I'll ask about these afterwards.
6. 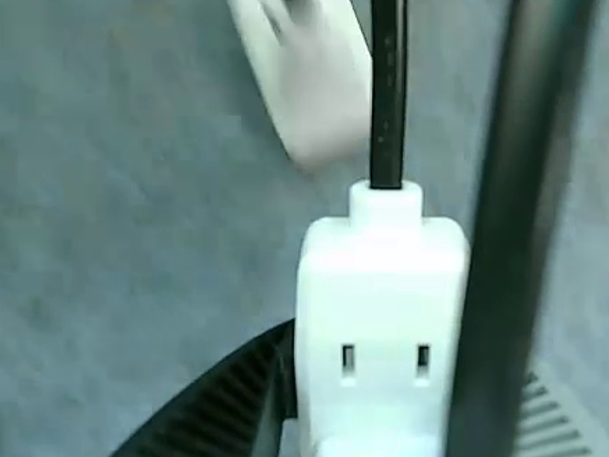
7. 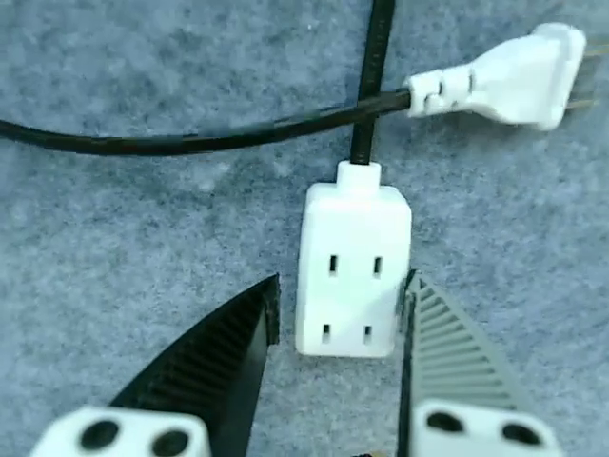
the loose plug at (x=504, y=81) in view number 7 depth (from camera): 10.4 centimeters
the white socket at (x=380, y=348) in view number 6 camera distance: 9.9 centimeters
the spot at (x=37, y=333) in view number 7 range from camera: 14.9 centimeters
